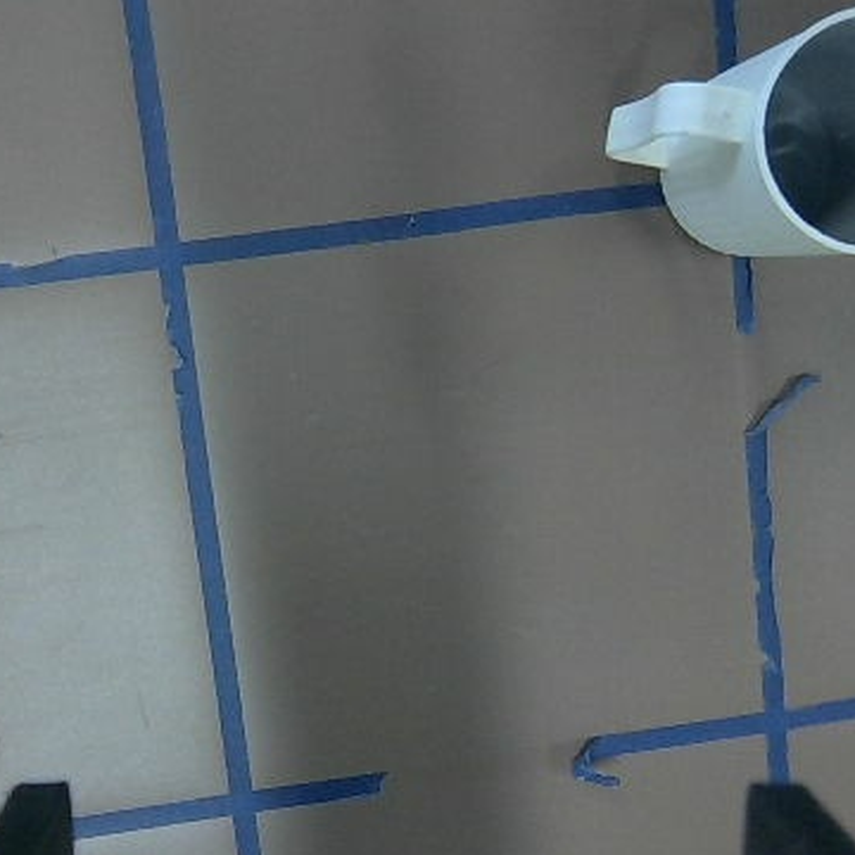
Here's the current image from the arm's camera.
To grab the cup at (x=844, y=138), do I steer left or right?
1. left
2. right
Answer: 2. right
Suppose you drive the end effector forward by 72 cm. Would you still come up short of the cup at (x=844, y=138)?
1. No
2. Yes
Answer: 1. No
